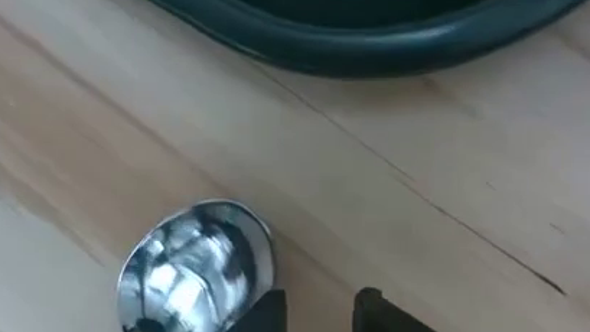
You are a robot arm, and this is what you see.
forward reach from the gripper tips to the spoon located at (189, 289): 7 millimetres.
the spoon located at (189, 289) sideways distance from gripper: 32 millimetres to the left.
